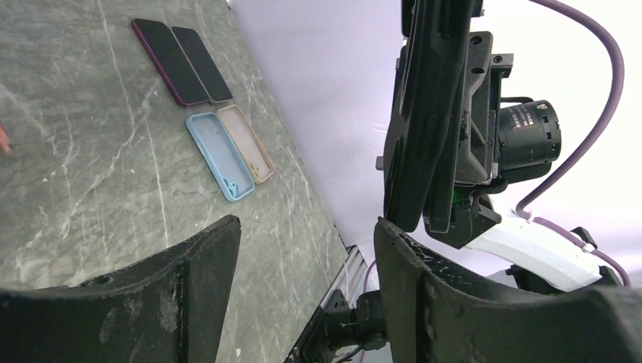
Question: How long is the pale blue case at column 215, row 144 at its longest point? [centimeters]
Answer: 15.5 centimeters

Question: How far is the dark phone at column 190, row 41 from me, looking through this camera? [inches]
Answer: 23.0 inches

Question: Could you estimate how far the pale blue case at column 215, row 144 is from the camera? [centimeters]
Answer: 54.5 centimeters

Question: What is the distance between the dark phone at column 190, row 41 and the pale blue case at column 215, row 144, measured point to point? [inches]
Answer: 7.9 inches

